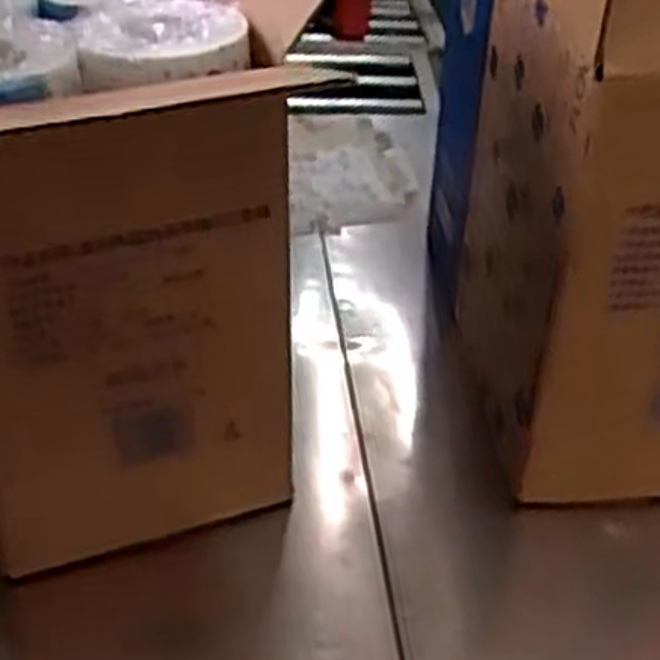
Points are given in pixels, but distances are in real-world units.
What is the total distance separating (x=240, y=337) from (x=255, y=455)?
0.092 m

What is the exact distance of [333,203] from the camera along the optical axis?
4.045ft

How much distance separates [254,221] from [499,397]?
0.266 m

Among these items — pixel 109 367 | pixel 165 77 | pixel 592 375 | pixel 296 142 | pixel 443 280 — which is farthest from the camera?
pixel 296 142

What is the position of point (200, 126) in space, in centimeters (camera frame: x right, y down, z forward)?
(-6.9, -10.9, 61.4)

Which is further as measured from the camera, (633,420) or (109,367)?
(633,420)

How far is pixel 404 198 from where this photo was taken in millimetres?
1220

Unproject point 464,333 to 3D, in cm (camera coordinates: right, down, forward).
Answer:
(11.1, 0.3, 94.3)

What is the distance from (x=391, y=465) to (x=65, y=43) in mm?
429

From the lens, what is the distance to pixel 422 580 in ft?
2.833

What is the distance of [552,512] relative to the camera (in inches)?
32.97

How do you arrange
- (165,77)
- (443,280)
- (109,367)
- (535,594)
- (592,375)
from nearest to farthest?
(165,77)
(109,367)
(592,375)
(535,594)
(443,280)

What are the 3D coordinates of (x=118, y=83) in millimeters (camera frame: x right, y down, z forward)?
(-114, -133, 624)

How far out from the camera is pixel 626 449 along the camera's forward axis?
0.813m

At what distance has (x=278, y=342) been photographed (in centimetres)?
73.2

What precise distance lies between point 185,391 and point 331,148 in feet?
2.005

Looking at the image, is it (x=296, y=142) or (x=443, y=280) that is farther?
(x=296, y=142)

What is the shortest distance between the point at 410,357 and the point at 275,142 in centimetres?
49.2

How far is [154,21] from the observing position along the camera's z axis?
66.3 cm

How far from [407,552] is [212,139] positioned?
387 mm

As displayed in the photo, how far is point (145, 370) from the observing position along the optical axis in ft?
2.305

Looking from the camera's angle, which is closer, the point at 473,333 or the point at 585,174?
the point at 585,174

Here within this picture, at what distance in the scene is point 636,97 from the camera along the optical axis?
64.1 centimetres
